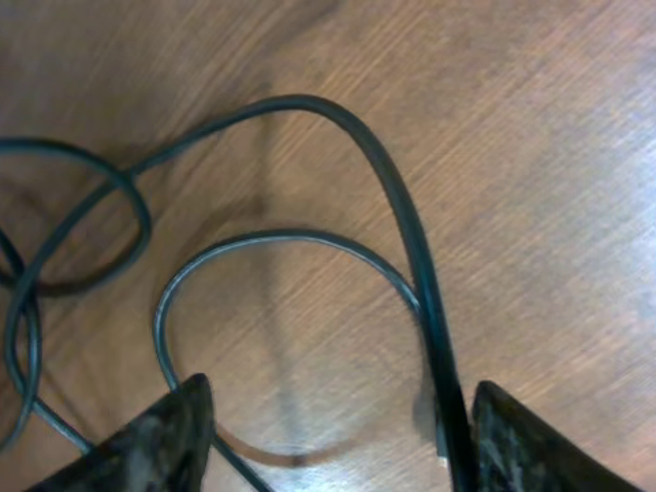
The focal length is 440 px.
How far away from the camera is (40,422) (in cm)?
28.0

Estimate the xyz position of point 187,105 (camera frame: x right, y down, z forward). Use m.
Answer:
(-0.064, -0.065, 0.206)

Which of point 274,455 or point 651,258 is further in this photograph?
point 274,455

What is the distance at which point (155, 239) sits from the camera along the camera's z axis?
0.228m

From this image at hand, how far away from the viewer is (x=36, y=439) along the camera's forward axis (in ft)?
0.934

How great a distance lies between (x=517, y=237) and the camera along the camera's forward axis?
0.183 meters

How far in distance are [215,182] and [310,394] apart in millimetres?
115

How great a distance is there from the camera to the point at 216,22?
0.194 meters

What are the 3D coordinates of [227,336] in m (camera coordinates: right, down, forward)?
(-0.051, 0.047, 0.230)

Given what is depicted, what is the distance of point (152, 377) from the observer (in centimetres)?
24.9

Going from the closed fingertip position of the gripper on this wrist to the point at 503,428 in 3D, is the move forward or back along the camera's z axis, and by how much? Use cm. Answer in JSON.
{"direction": "back", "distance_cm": 2.2}

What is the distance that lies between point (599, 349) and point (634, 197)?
66 mm

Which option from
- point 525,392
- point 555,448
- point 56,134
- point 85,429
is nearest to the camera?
point 555,448

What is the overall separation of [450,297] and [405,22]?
0.382 feet

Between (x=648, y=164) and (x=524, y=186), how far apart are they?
46 mm

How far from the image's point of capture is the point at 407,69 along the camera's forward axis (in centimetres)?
17.9

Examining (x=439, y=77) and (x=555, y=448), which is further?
(x=439, y=77)

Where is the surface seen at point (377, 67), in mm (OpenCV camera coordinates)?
(21, -74, 182)

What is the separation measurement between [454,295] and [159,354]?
6.23 inches

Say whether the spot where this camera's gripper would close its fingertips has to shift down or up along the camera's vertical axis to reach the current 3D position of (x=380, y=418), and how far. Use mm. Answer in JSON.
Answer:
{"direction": "down", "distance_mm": 52}

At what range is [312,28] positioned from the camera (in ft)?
0.605

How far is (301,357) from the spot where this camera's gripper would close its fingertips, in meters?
0.131

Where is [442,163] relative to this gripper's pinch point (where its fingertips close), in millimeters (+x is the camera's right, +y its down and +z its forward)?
(44, -69, 89)

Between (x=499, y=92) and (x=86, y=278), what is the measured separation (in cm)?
22.5

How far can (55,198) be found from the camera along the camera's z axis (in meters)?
0.237

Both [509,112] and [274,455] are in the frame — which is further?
[274,455]

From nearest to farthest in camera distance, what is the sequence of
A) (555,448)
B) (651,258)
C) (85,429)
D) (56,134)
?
(555,448) → (651,258) → (56,134) → (85,429)
